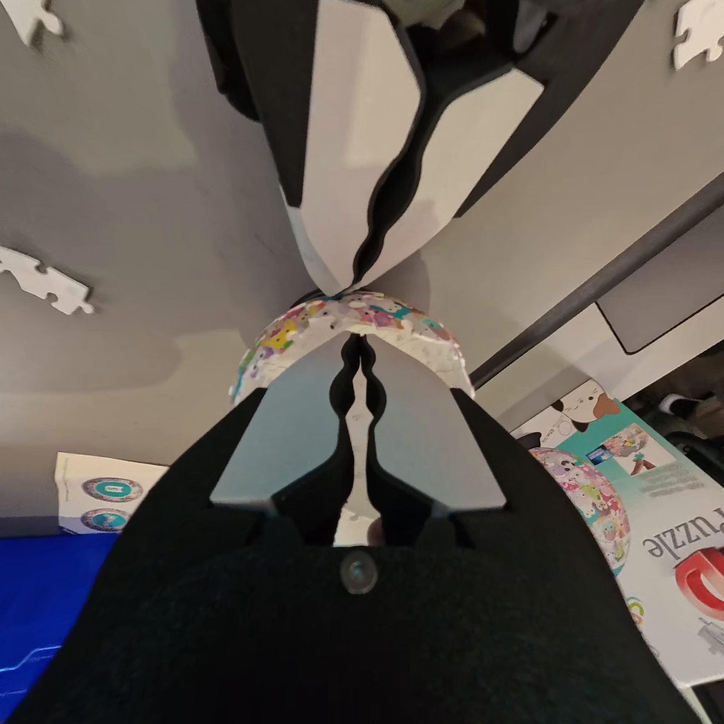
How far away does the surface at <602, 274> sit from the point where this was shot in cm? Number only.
22.7
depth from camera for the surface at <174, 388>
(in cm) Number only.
22.6
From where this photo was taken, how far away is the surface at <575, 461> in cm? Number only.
27.1
